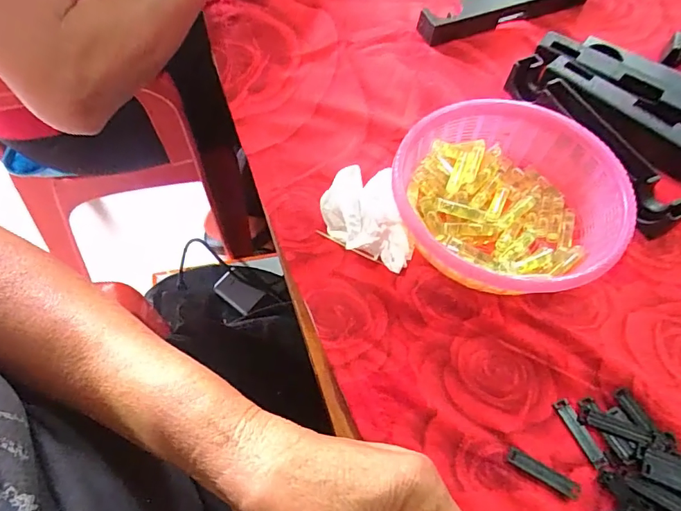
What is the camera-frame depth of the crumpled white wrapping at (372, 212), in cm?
35.2
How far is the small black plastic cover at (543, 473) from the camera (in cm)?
29.9
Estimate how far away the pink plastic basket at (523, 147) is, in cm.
36.6
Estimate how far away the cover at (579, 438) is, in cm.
31.0
